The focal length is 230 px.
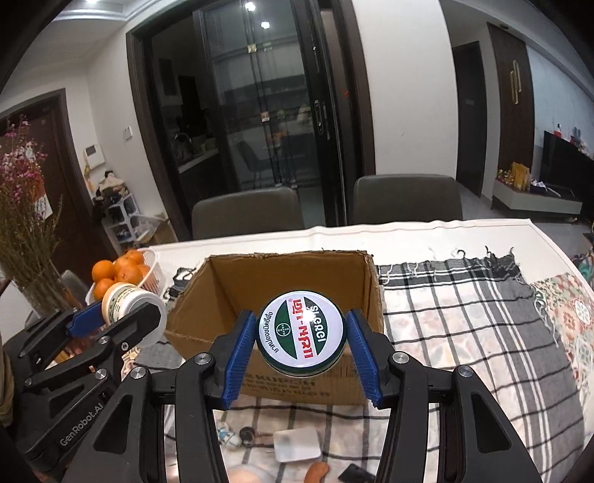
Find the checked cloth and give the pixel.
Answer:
(463, 316)

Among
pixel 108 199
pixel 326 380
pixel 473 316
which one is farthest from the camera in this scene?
pixel 108 199

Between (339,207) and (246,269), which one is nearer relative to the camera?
(246,269)

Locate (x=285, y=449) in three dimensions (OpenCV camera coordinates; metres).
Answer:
(-0.018, 0.232, 0.201)

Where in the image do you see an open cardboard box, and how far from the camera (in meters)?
[281, 282], 0.329 meters

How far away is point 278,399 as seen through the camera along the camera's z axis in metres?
0.268

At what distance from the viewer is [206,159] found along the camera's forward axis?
2.085 meters

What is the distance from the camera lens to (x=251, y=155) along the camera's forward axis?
1434 millimetres

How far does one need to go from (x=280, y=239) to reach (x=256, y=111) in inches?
43.09

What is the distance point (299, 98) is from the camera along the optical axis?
118.5 centimetres

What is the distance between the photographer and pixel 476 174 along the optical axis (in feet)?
7.025

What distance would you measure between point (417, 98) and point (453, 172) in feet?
1.832

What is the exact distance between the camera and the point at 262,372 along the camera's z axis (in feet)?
0.688

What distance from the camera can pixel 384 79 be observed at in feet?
3.126

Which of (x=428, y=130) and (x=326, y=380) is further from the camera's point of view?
(x=428, y=130)

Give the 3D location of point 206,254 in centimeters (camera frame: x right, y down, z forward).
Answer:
(-27.2, -0.5, 63.0)

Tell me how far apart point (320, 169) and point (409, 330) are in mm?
1318

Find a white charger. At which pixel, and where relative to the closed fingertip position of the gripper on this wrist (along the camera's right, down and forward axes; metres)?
(297, 442), offset (-0.005, 0.187, 0.079)

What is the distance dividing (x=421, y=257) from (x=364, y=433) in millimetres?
395

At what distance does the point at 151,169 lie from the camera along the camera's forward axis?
54.87 inches
